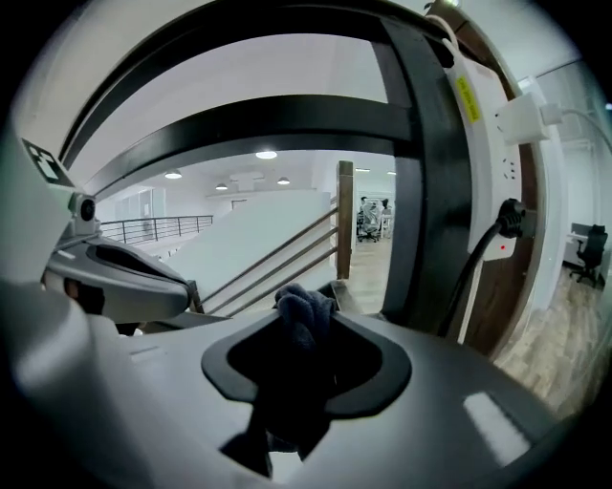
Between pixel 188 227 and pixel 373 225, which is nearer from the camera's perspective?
pixel 373 225

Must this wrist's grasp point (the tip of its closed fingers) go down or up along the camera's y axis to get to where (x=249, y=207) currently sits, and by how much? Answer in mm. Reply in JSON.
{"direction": "up", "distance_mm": 410}

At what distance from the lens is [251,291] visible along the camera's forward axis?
1625 mm

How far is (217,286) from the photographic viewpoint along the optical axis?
1.63 m

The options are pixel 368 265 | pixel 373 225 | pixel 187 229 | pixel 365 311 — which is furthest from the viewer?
pixel 187 229

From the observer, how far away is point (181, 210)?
4971 mm

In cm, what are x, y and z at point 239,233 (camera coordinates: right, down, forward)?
(-78.2, -7.7, 152.7)

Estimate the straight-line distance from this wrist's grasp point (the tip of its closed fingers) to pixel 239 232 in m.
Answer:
1.62

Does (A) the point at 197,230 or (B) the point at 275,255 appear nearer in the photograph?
(B) the point at 275,255

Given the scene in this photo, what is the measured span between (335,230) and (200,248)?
1648mm

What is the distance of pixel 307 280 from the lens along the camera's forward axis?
1587 mm

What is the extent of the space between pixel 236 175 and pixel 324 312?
22.503 feet

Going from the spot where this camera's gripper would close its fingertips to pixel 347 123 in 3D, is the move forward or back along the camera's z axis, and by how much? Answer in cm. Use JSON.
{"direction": "back", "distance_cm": 2.7}

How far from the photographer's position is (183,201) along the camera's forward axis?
16.482 feet

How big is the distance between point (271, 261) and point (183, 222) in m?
6.34

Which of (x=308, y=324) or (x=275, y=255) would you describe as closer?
(x=308, y=324)

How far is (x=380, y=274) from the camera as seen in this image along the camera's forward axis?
164.2cm

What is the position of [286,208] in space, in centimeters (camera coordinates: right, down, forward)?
(-24.0, -33.5, 149.2)

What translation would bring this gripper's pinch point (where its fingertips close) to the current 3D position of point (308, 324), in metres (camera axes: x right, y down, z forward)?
(0.006, 0.003, -0.018)

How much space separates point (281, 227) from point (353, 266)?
1.14 metres

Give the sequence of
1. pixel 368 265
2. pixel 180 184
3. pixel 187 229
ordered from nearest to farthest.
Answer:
1. pixel 368 265
2. pixel 180 184
3. pixel 187 229

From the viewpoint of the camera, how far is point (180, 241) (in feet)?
15.81

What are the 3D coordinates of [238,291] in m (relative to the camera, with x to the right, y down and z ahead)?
(-0.870, 0.636, 1.621)

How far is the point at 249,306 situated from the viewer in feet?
5.40

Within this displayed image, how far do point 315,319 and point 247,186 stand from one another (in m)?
6.60

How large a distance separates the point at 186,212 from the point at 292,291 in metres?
7.71

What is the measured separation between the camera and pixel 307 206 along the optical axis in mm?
1491
